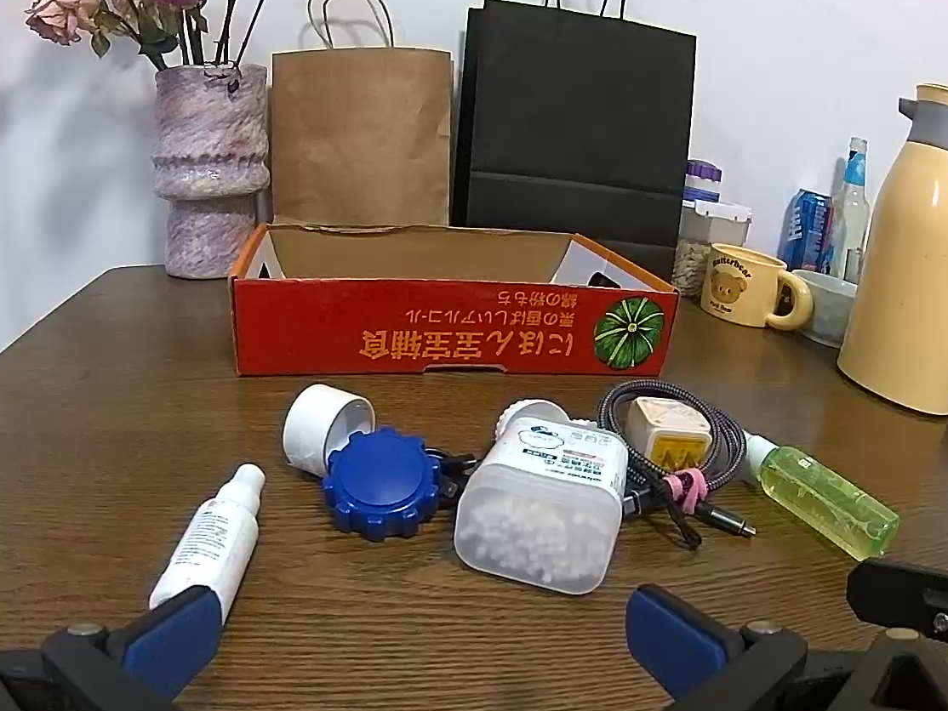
Prompt: Can you tell me whether the red cardboard box at 317,298 or the blue round lid at 379,486 is closer to the camera?
Response: blue round lid

Prompt: I'd like to know the width of the blue round lid at 379,486. In cm, please. Digits only.
Response: 5.2

Prompt: How far does the camera sit from the black paper bag at 578,106? In cm, please. Digits only.
Response: 61.4

